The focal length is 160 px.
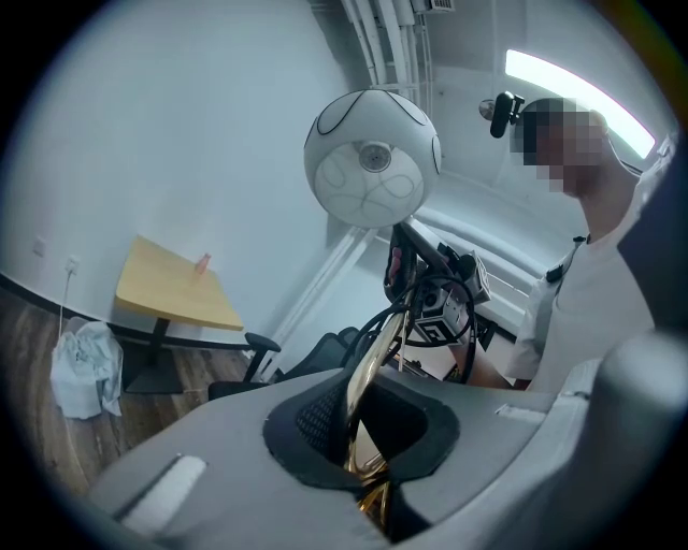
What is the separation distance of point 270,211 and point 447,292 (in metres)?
1.354

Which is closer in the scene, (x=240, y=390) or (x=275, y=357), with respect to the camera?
(x=240, y=390)

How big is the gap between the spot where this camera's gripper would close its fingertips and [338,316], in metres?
1.492

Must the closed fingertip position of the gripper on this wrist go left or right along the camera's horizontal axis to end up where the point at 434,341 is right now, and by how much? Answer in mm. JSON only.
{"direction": "right", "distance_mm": 127}

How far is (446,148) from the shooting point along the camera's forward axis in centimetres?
152.8

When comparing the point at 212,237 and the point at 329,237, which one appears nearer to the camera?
the point at 212,237

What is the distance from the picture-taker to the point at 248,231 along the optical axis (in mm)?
1123

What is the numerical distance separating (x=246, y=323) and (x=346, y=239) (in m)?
1.368

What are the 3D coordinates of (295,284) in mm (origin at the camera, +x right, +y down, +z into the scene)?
(-596, 108, 1809)

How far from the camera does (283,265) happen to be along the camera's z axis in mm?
1558

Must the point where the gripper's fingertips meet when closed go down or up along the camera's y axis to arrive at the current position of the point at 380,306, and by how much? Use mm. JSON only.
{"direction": "down", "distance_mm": 252}

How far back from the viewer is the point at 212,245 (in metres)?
0.938

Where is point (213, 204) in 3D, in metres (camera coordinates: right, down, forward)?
(-0.866, -0.456, 0.829)

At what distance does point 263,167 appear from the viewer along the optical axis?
968 millimetres

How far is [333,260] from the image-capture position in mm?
1604

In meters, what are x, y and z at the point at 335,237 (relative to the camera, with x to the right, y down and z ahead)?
(-0.140, -0.464, 2.007)

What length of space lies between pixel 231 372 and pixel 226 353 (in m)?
0.223

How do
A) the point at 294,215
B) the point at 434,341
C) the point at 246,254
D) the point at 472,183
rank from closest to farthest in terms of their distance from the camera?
1. the point at 434,341
2. the point at 246,254
3. the point at 294,215
4. the point at 472,183

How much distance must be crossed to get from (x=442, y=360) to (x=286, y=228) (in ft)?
7.108

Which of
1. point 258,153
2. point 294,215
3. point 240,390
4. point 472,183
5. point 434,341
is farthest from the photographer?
point 472,183

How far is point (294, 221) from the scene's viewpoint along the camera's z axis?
1.420 metres

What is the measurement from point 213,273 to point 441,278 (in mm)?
1363

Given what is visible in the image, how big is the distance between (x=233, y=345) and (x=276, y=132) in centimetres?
198.6

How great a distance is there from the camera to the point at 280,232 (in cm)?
135.5

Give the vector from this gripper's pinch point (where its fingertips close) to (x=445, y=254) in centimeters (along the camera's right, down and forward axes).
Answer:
(13.4, -8.3, 10.2)

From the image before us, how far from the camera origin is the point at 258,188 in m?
1.024

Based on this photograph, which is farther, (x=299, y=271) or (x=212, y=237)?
(x=299, y=271)
